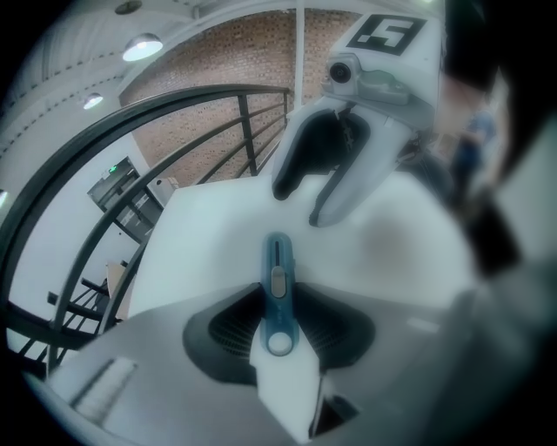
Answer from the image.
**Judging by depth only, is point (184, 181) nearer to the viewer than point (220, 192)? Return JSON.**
{"value": false}

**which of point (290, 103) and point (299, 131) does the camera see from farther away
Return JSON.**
{"value": "point (290, 103)"}

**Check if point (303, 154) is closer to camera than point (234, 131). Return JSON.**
{"value": true}

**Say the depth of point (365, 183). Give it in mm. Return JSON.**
{"value_mm": 79}

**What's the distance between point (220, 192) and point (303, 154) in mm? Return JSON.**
{"value_mm": 177}

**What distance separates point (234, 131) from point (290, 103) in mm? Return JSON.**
{"value_mm": 1359}

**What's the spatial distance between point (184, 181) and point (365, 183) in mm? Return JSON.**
{"value_mm": 5486}

